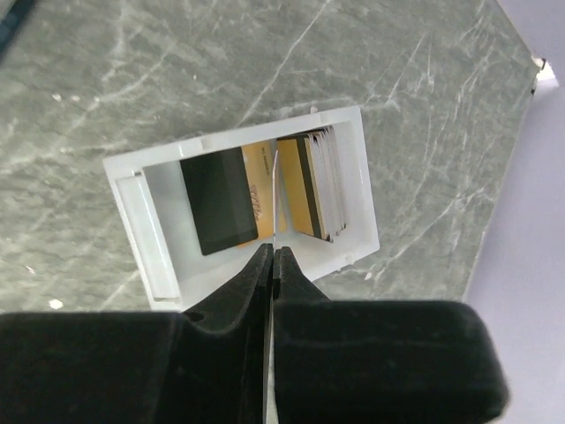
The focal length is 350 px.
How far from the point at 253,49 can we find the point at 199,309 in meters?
0.272

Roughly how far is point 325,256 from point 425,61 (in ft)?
0.909

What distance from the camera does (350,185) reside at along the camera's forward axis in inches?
11.05

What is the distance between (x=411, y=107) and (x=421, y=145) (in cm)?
4.7

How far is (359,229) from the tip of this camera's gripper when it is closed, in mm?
147

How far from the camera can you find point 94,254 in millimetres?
256

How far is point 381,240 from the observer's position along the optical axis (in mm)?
403

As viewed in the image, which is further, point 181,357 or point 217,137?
point 217,137

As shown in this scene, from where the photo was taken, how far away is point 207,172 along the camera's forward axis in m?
0.288

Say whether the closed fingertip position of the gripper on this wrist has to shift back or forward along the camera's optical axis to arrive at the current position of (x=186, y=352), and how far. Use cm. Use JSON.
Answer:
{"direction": "back", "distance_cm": 11.3}

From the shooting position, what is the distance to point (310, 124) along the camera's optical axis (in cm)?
24.6

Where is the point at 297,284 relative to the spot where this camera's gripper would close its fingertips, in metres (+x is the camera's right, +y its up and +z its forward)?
(0.005, -0.004, -0.052)

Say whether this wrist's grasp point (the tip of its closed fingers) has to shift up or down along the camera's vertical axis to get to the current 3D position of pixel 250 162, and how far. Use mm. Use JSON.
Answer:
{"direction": "up", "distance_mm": 58}

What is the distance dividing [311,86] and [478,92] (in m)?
0.269

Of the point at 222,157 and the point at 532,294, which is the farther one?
the point at 532,294

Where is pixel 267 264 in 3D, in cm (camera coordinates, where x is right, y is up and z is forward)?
(-0.7, -1.9, 11.8)

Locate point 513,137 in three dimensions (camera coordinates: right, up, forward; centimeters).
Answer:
(33.6, 10.8, 51.5)

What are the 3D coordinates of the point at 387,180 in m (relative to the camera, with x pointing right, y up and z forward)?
(0.112, 0.033, 0.396)

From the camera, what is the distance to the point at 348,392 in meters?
0.029

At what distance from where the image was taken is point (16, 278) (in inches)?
9.23

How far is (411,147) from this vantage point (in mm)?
409

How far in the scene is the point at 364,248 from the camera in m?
0.283

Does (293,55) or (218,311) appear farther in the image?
(293,55)

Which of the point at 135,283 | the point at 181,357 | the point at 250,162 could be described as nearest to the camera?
the point at 181,357

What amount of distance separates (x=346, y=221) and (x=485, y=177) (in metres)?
0.315

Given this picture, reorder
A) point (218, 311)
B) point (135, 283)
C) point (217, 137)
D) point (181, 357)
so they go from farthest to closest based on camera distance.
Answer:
point (135, 283), point (217, 137), point (218, 311), point (181, 357)

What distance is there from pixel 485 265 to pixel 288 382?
0.602m
